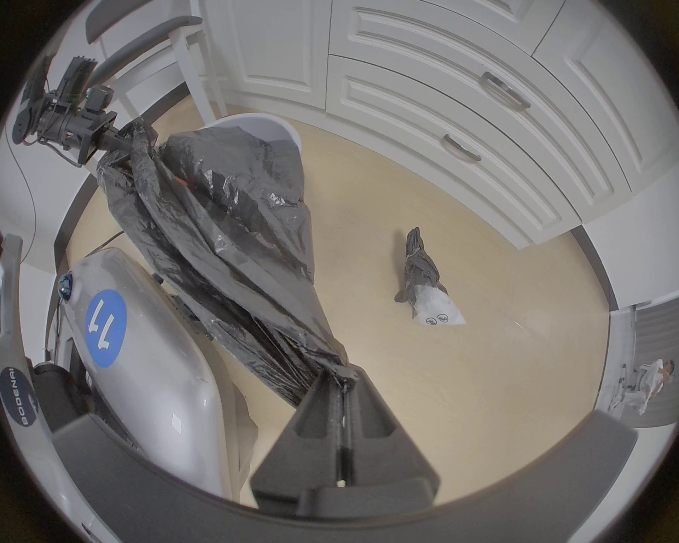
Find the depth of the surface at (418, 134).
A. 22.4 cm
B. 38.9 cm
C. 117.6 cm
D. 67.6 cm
B.
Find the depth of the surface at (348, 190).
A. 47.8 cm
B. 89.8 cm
A.
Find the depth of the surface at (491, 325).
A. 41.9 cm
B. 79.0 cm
A.
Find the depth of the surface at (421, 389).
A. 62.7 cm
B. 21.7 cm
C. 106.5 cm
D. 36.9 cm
D.
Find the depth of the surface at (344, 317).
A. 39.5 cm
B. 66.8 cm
A.
